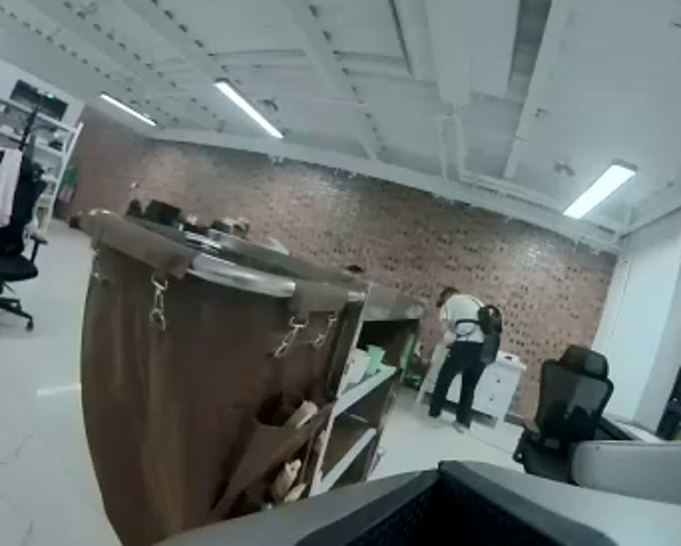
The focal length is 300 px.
Tell me how far into the scene point 214,411 sits, measured from the camera. (Unit: m)
0.33 m
How far away does point 224,192 sit from the point where this was shot (m)?
4.63 m
Say the depth of point 433,254. (Unit: m)
3.41 m
